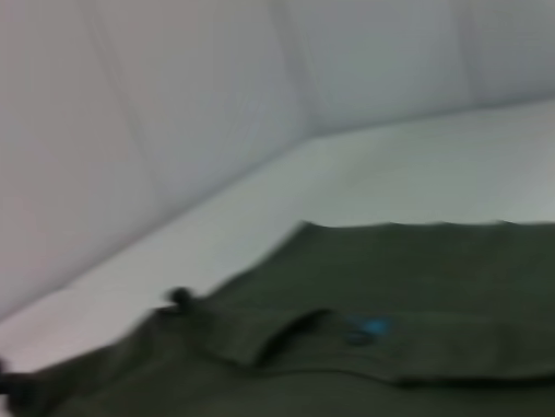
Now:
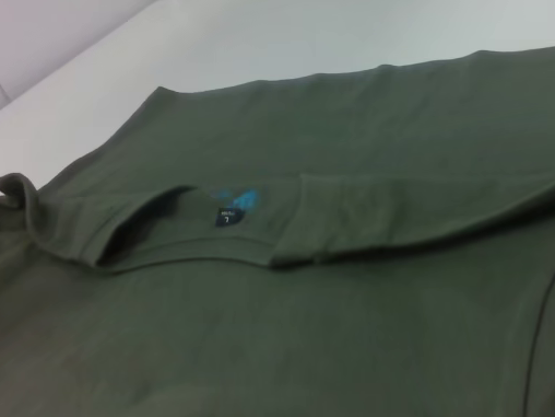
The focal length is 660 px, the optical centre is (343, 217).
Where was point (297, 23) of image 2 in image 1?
[427, 174]
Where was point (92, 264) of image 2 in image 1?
[247, 365]
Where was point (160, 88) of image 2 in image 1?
[304, 221]
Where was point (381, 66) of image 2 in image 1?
[499, 221]
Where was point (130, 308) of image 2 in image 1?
[277, 405]
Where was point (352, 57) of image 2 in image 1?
[473, 210]
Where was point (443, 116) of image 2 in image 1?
[550, 273]
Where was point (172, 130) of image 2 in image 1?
[315, 258]
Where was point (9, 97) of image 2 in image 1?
[178, 215]
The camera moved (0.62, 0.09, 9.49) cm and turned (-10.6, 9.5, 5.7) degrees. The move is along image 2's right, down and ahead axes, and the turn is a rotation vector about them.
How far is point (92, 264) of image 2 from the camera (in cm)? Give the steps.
Match in image 1: (247, 365)
Lens distortion: small
With the camera's turn undone = (247, 365) rotated by (10.6, -9.5, -5.7) degrees = (145, 258)
Disparity in x = 145 - 92 = 53 px
Pixels from centre = 145 - 343 = -198 px
Depth = (focal length * move right - pixels from centre * move ahead) / disparity = (660 * 0.62 - (-198) * 9.49) / 53 = (409.2 - (-1879.02)) / 53 = 2288.22 / 53 = 43.2 cm
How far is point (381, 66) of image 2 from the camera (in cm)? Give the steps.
Match in image 1: (499, 221)
Lens distortion: small
With the camera's turn undone = (499, 221) rotated by (10.6, -9.5, -5.7) degrees = (382, 89)
Disparity in y = 89 - 66 = 23 px
Pixels from centre = 89 - 217 = -128 px
Depth = (focal length * move down - pixels from centre * move ahead) / disparity = (660 * 0.09 - (-128) * 9.49) / 23 = (59.4 - (-1214.72)) / 23 = 1274.12 / 23 = 55.4 cm
